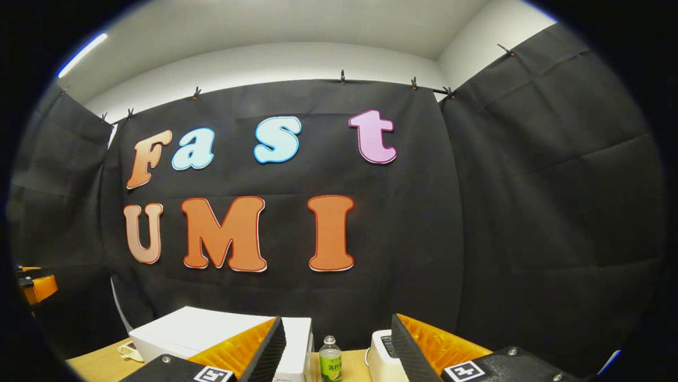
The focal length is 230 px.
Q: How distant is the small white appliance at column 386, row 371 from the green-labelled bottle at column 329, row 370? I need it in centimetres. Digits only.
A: 15.3
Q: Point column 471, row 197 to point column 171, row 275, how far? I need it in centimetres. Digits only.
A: 134.0
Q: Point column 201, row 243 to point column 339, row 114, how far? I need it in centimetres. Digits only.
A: 80.9
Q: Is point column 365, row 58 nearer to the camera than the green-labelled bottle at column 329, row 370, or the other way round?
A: green-labelled bottle at column 329, row 370
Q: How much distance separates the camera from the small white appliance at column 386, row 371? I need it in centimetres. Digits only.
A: 34.2
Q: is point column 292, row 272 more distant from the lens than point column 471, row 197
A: no
